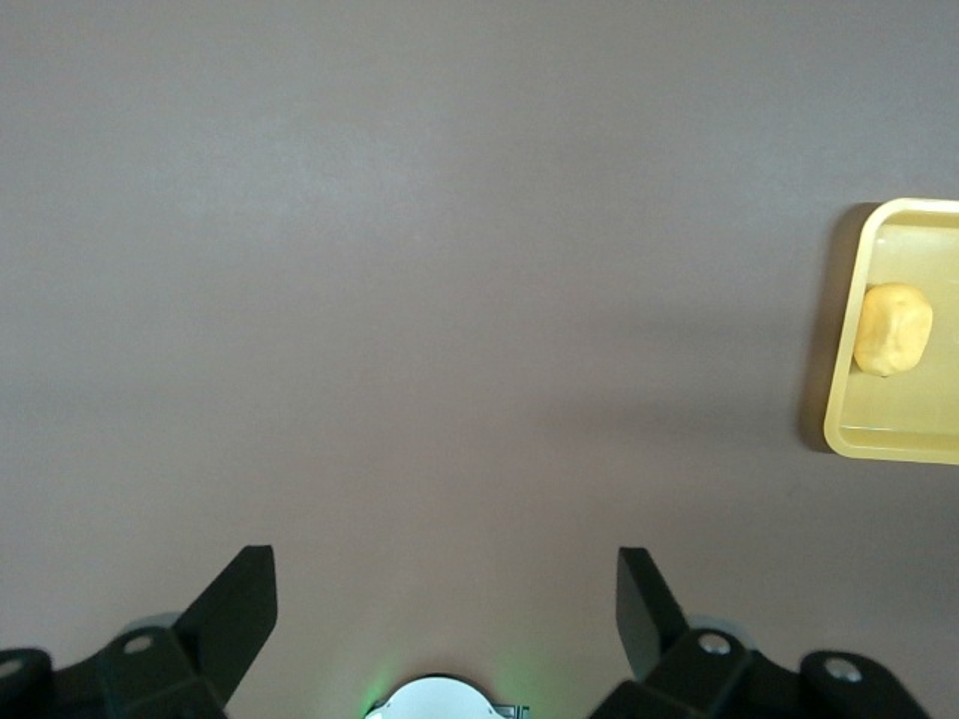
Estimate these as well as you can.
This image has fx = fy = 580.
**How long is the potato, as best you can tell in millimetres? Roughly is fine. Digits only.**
90

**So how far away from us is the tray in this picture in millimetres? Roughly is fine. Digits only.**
596

